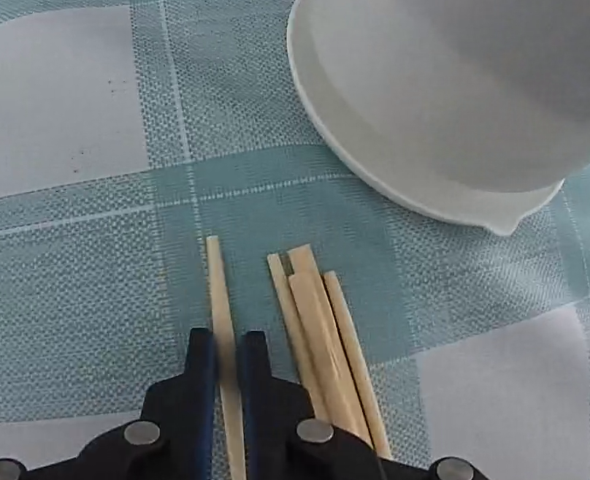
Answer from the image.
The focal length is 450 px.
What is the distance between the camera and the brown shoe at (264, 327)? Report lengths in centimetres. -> Not in the image.
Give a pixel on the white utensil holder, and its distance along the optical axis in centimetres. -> (481, 30), 7 cm
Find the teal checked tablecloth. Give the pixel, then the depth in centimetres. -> (50, 191), 13 cm
